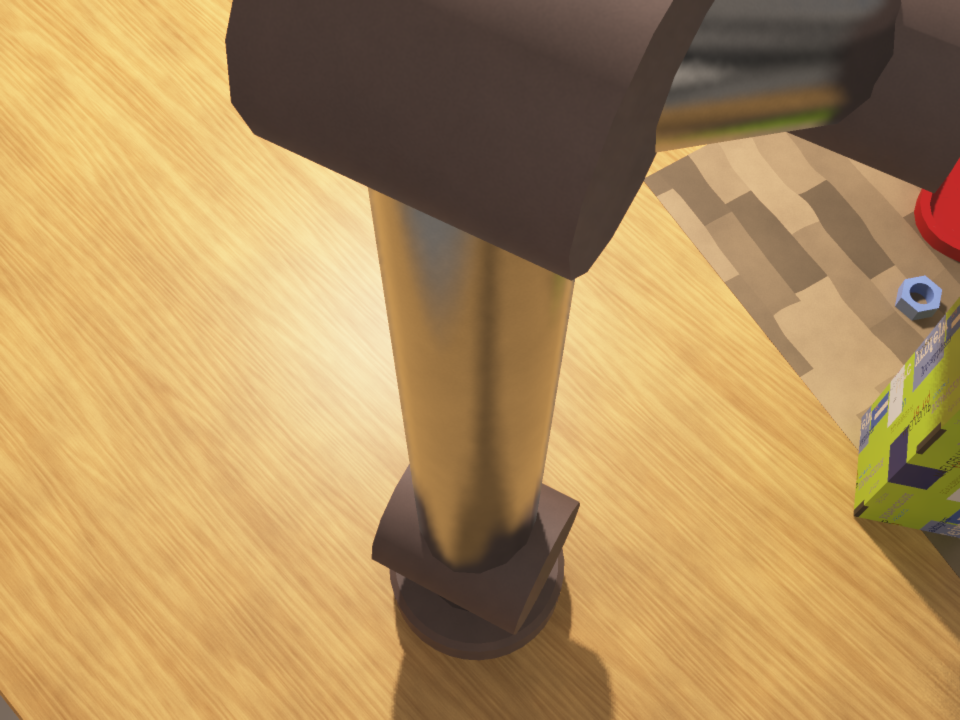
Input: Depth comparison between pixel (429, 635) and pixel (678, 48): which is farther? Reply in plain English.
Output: My answer is pixel (429, 635).
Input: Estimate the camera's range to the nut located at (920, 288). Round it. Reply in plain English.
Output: Close to 80 centimeters.
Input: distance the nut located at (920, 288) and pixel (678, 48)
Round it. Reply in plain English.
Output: It comes to 60 centimeters.
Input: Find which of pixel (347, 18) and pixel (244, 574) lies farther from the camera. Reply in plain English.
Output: It's pixel (244, 574).
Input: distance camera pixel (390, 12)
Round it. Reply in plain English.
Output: Around 24 centimeters.
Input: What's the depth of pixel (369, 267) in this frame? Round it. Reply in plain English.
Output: I'd estimate 81 centimeters.
